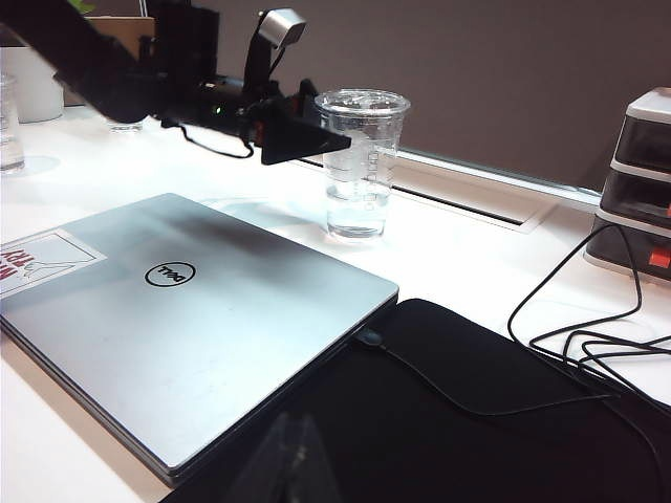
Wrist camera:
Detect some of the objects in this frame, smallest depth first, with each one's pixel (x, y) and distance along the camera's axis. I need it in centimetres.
1. black desk mat: [386, 436]; 27.9 cm
2. silver laptop: [173, 320]; 34.9 cm
3. small plastic drawer organizer: [636, 191]; 44.6 cm
4. clear plastic cup: [359, 187]; 47.0 cm
5. clear plastic cup: [12, 154]; 64.8 cm

